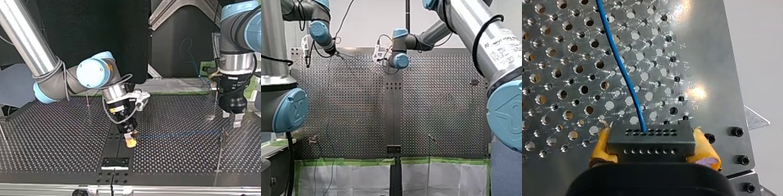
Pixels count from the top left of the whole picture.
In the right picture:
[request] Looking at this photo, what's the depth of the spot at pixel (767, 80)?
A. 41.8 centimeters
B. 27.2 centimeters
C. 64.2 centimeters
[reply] B.
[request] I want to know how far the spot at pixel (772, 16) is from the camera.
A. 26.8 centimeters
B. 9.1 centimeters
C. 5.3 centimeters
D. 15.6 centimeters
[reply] A.
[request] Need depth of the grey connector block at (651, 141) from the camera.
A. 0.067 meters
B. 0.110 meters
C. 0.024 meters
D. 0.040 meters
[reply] B.
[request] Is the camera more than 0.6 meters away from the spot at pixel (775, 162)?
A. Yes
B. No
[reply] B.
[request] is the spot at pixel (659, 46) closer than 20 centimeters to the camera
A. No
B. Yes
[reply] A.
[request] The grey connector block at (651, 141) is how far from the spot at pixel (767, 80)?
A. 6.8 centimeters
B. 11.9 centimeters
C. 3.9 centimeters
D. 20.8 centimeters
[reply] D.
